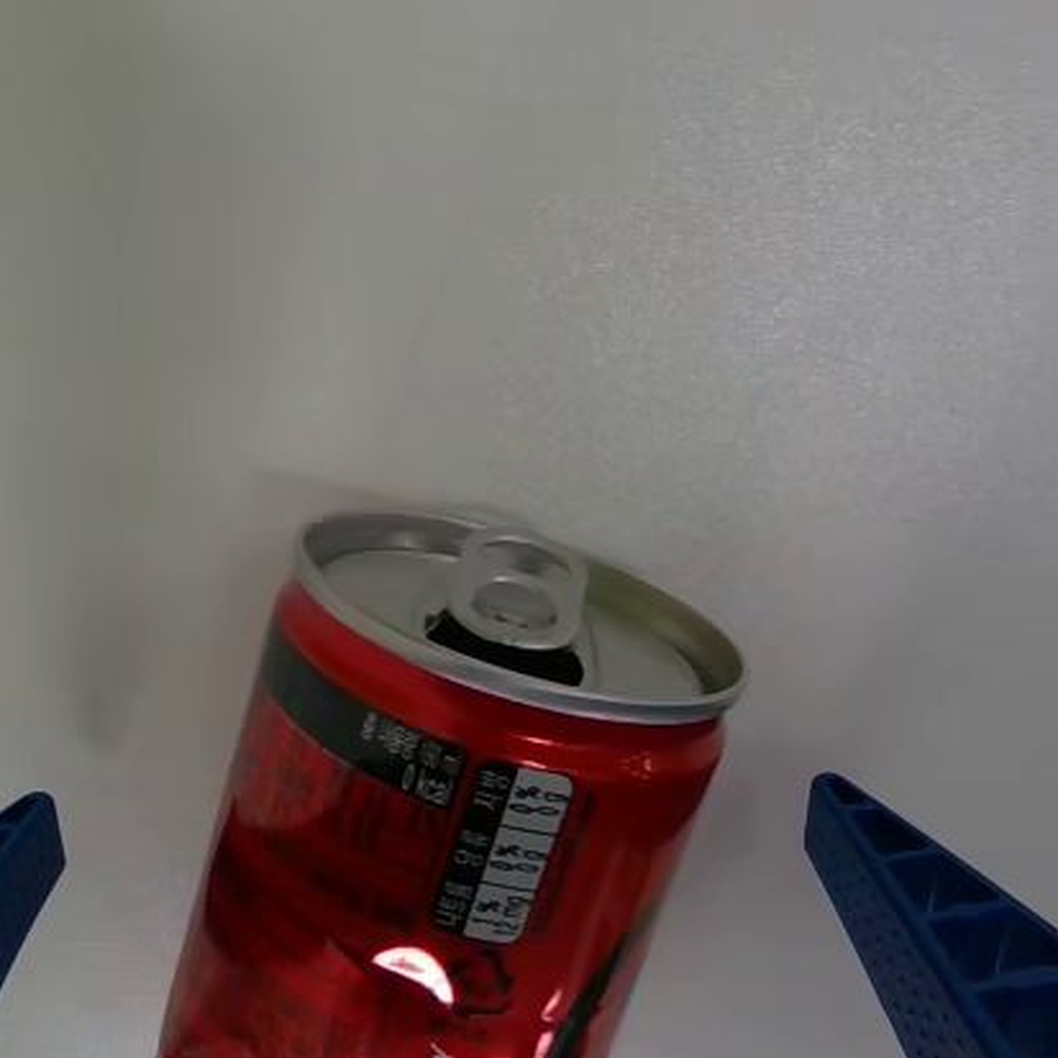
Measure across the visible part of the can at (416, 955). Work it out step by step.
True size ≈ 4.9 cm
Edge pixels: (198, 897), (621, 1010)
Size in pixels = √((621 - 198)² + (1010 - 897)²) = 438 px
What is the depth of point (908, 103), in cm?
12.4
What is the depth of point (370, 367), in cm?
13.5
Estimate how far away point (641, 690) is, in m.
0.10
